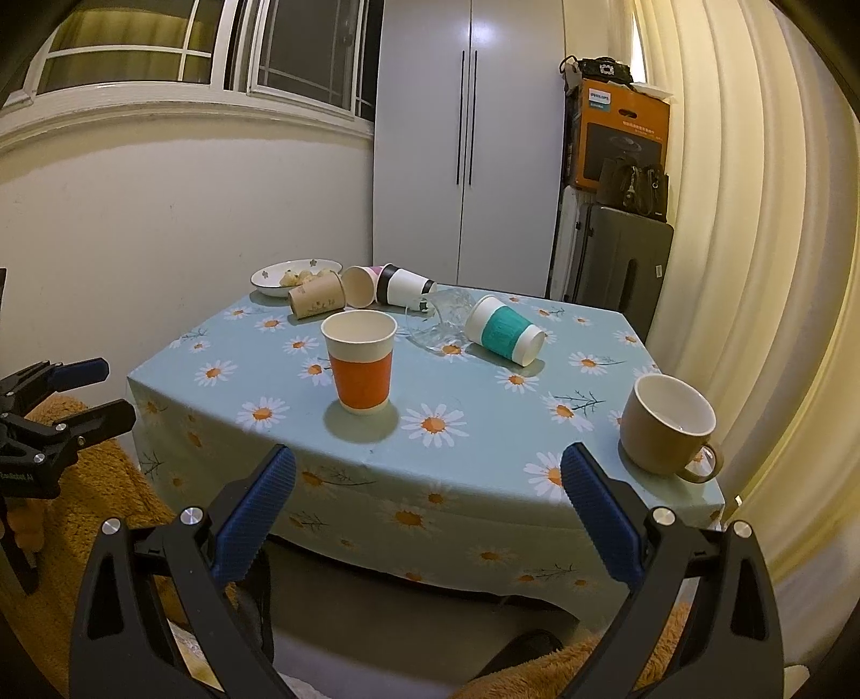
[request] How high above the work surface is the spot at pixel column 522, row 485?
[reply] Its height is 0.0 cm.
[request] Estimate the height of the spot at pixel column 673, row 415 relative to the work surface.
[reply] It's 3.6 cm up.
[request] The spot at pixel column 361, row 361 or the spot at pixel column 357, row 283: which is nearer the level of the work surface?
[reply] It's the spot at pixel column 357, row 283.
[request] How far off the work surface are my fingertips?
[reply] The tips are 12.7 cm up.
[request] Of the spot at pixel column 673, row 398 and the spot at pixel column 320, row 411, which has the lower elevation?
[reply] It's the spot at pixel column 320, row 411.
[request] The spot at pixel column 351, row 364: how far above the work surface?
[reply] Its height is 6.4 cm.
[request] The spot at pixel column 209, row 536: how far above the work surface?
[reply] It's 15.4 cm up.
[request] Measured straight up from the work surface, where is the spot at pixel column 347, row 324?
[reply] Its height is 8.1 cm.
